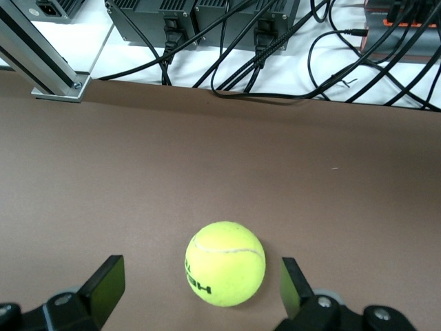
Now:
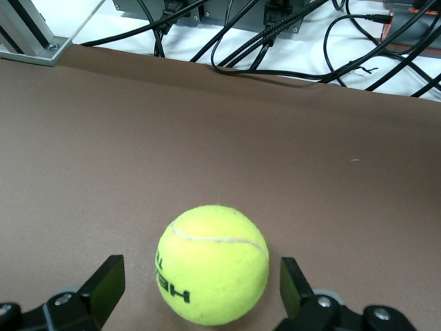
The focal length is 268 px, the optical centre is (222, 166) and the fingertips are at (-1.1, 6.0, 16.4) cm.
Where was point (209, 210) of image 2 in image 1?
[219, 228]
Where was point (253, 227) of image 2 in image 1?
[251, 238]
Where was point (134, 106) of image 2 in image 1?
[151, 134]
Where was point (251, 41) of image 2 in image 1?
[244, 66]
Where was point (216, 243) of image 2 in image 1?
[225, 253]
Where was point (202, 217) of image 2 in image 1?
[215, 234]
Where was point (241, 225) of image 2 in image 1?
[242, 238]
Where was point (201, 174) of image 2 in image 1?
[210, 189]
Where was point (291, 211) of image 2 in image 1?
[283, 215]
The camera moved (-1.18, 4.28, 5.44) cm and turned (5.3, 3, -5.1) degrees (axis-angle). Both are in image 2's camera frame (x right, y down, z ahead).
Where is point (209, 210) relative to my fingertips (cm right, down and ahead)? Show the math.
In image 1: (219, 228)
Lens distortion: small
Without the rotation = (219, 228) rotated by (-5.3, -3, 5.1) degrees = (198, 254)
Disparity in y = 254 - 210 = 44 px
Pixels from centre = 254 - 166 = 88 px
Depth = (focal length × move down - pixels from centre × move ahead) / disparity = (268 × 4.28 - 88 × 5.44) / 44 = (1147.04 - 478.72) / 44 = 668.32 / 44 = 15.2 cm
Right of the camera = (x - centre x) × depth / focal length = (209 - 222) × 15.2 / 268 = -0.7 cm
Down from the camera = (y - centre y) × depth / focal length = (210 - 166) × 15.2 / 268 = 2.5 cm
From the fingertips = (right, down, depth) - fingertips = (-0.7, 2.5, 15.2) - (-1.1, 6.0, 16.4) = (0.4, -3.5, -1.2) cm
Between the fingers? no
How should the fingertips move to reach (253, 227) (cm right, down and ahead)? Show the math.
In image 1: (251, 238)
Lens distortion: small
Without the rotation = (251, 238) rotated by (-5.3, -3, 5.1) degrees = (230, 267)
Disparity in y = 267 - 227 = 40 px
Pixels from centre = 267 - 166 = 101 px
Depth = (focal length × move down - pixels from centre × move ahead) / disparity = (268 × 4.28 - 101 × 5.44) / 40 = (1147.04 - 549.44) / 40 = 597.6 / 40 = 14.9 cm
Right of the camera = (x - centre x) × depth / focal length = (253 - 222) × 14.9 / 268 = 1.7 cm
Down from the camera = (y - centre y) × depth / focal length = (227 - 166) × 14.9 / 268 = 3.4 cm
From the fingertips = (right, down, depth) - fingertips = (1.7, 3.4, 14.9) - (-1.1, 6.0, 16.4) = (2.8, -2.6, -1.5) cm
Between the fingers? no
